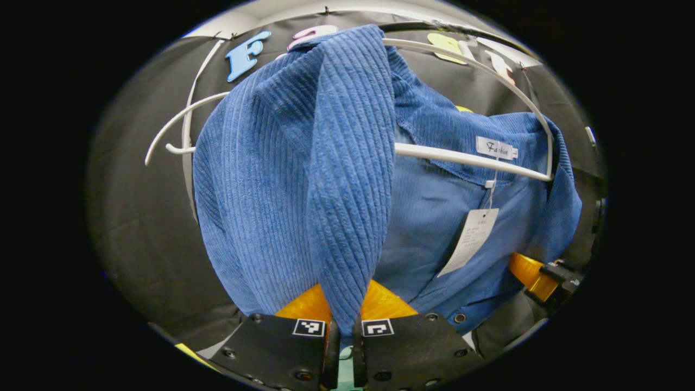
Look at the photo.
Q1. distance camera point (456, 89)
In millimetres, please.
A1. 415

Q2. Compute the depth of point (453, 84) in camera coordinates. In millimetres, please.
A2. 408

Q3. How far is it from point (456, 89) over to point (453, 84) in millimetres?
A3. 28

